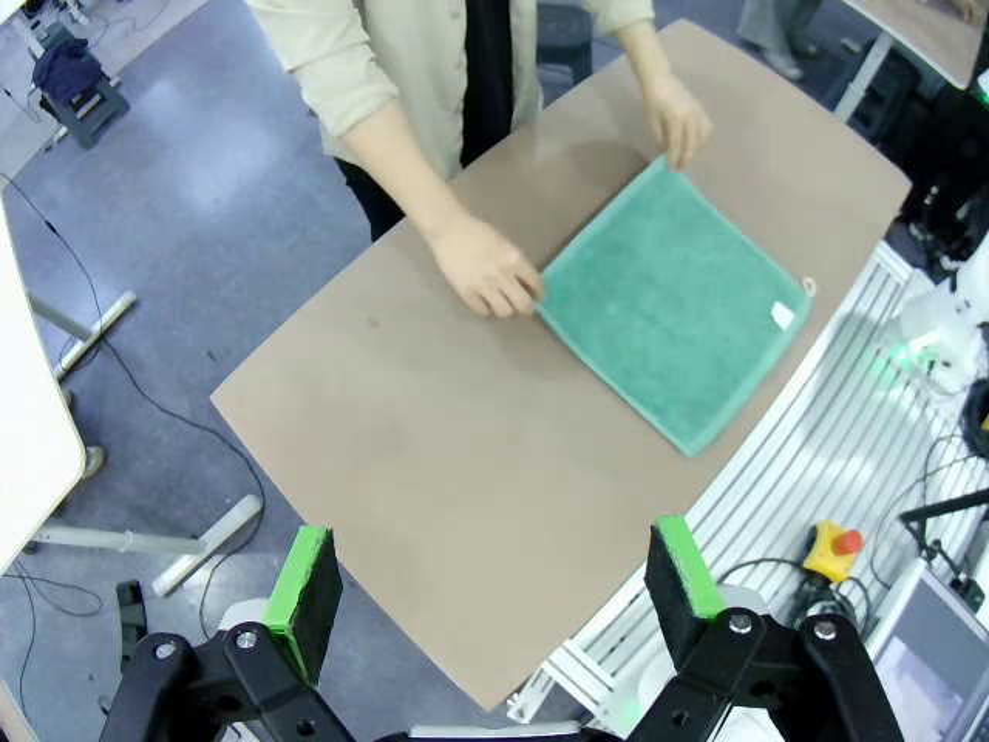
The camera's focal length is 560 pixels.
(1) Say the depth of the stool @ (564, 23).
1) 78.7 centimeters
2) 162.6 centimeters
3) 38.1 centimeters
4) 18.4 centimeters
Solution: 2
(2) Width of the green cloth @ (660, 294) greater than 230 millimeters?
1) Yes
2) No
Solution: 1
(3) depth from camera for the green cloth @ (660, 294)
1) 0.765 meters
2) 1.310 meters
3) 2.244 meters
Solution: 1
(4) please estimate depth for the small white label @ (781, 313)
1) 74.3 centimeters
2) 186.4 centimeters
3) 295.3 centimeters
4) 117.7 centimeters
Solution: 1
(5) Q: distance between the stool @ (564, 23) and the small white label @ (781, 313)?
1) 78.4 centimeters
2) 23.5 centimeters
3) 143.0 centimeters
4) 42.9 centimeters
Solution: 3
